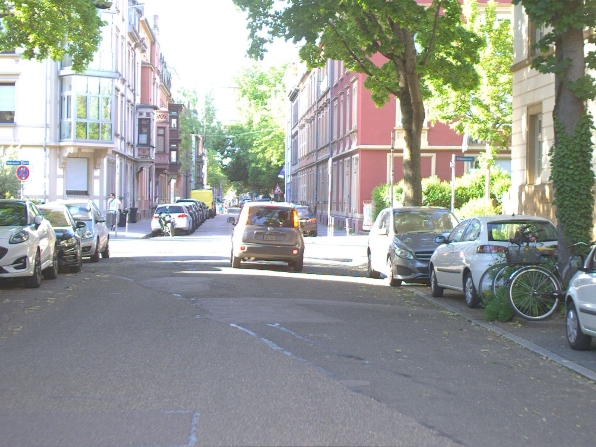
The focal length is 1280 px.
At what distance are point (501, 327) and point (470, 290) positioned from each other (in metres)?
3.57

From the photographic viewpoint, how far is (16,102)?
60350 millimetres

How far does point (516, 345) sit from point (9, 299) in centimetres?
801

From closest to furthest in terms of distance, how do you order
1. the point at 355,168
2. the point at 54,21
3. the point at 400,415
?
the point at 400,415 → the point at 54,21 → the point at 355,168

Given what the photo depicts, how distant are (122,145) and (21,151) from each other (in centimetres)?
698

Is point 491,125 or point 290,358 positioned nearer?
point 290,358

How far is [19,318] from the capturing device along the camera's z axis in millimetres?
16230

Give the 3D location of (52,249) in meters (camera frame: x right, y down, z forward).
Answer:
(-4.30, 0.45, 22.33)

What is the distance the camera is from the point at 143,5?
257ft

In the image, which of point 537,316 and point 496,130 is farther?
point 496,130

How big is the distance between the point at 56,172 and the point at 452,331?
46305 mm

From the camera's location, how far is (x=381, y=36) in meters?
31.7

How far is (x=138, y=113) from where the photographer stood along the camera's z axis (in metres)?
73.6

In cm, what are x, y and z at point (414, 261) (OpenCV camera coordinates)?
(228, 74, 2487)

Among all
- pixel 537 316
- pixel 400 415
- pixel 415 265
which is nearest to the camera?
pixel 400 415

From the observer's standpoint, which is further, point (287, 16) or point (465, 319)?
point (287, 16)

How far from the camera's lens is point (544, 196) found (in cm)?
3118

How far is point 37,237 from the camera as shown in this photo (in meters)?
21.4

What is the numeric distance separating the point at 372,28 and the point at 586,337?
18671mm

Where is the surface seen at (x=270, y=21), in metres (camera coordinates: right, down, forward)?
(-0.69, -5.06, 32.08)

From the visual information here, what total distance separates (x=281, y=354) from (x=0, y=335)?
3.62 m

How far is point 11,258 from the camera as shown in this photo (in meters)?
21.0

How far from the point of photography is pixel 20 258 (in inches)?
829
